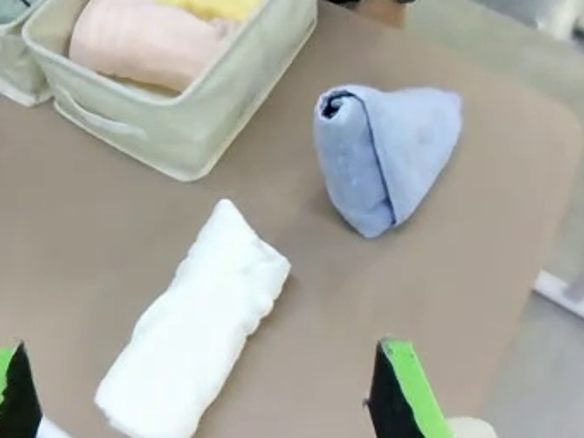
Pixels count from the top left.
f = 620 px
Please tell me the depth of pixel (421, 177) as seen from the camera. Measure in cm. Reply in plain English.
About 60.9 centimetres from the camera.
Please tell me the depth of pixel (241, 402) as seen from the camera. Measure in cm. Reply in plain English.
About 56.0 centimetres from the camera.
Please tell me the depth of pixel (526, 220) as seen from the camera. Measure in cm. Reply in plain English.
About 63.8 centimetres from the camera.
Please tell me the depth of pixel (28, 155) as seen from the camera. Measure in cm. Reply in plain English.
About 67.9 centimetres from the camera.
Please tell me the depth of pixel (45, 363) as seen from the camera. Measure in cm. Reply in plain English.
About 57.4 centimetres from the camera.
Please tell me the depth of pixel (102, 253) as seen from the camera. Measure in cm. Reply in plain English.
About 62.6 centimetres from the camera.
